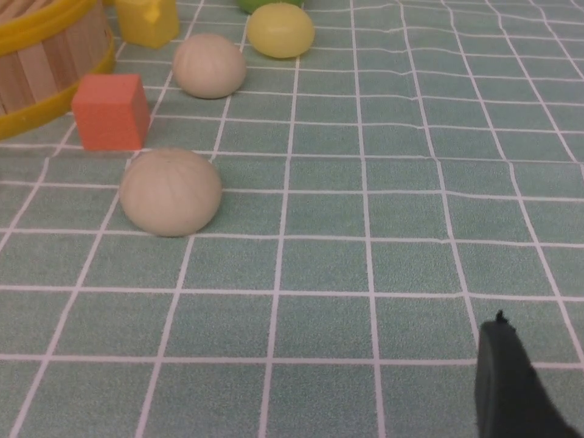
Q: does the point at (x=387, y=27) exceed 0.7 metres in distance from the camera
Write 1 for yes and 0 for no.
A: 0
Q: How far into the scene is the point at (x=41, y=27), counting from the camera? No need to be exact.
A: 0.36 metres
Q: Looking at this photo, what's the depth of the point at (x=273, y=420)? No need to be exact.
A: 0.22 metres
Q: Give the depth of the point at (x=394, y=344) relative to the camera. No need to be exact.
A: 0.25 metres
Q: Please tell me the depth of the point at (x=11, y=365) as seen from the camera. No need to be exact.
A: 0.25 metres
